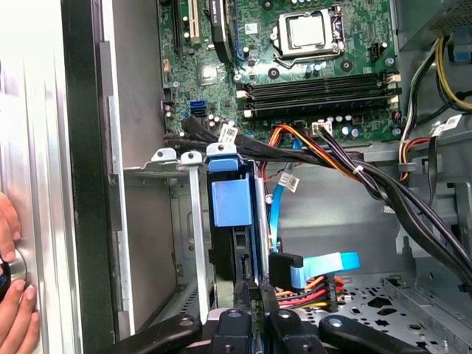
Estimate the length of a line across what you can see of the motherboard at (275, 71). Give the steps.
Real span ≈ 24.4 cm
Edges: (162, 71), (396, 71)
Span in the image = 396 - 162 = 234 px
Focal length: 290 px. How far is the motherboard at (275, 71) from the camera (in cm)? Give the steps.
Distance = focal length * real span / span in the image = 290 * 24.4 / 234 = 30.2 cm
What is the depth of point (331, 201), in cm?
31.7
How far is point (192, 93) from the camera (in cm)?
31.4
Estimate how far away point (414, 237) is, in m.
0.195
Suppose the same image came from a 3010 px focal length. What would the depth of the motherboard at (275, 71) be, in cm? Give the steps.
Distance = focal length * real span / span in the image = 3010 * 24.4 / 234 = 313.9 cm
